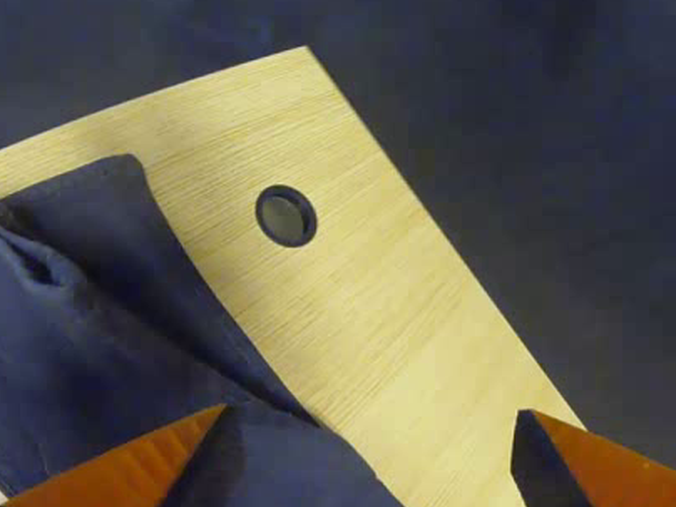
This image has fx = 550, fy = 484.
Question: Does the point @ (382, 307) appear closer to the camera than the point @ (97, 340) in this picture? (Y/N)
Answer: N

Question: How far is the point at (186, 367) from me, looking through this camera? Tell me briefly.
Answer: The depth of the point at (186, 367) is 33.8cm.

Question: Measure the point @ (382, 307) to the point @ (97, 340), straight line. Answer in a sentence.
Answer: A string stretched from the point @ (382, 307) to the point @ (97, 340) would measure 25.2cm.

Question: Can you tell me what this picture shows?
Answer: A dark blue cloth lies partly over a pale wood-grain surface with a round dark-rimmed feature, with two orange gripper fingers with dark tips at the bottom edge.

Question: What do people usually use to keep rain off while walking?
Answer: An umbrella

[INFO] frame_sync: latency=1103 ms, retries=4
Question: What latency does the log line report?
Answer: The log line reports a latency of 1103 ms.

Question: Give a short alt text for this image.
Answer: Dark cloth on a pale wooden board

